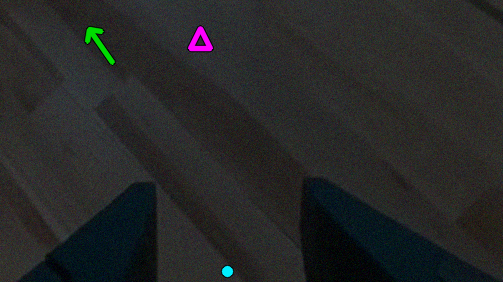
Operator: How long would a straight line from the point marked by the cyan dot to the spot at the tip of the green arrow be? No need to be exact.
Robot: about 23 cm
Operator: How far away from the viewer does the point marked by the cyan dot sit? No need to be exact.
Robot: about 45 cm
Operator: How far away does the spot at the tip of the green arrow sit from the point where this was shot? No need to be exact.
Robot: about 51 cm
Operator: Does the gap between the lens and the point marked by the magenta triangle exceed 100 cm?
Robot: nope
